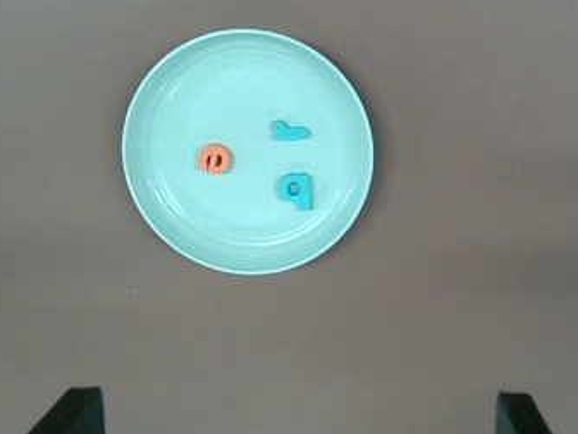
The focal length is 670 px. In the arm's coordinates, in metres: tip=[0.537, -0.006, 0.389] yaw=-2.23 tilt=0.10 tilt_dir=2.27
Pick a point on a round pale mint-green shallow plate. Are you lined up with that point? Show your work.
Round pale mint-green shallow plate: at (245, 92)
Spot straight below the gripper: (341, 137)
Error right in the picture ≈ -0.077 m
Error up in the picture ≈ 0.037 m
Picture right, in the arm's axes = (cos(yaw), sin(yaw)) = (cos(-2.23), sin(-2.23)) = (-0.612, -0.790)
Picture up, in the arm's axes = (-sin(yaw), cos(yaw)) = (0.790, -0.612)
Move = error right × picture right + error up × picture up = -0.077 × (-0.612, -0.790) + 0.037 × (0.790, -0.612) = (0.076, 0.038) m
Target = tip + move = (0.537, -0.006) + (0.076, 0.038) = (0.613, 0.032) m
Distance to move = √(0.076² + 0.038²) = 0.085 m
Lined up (within 0.02 m)? 0.085 ≥ 0.02, so no
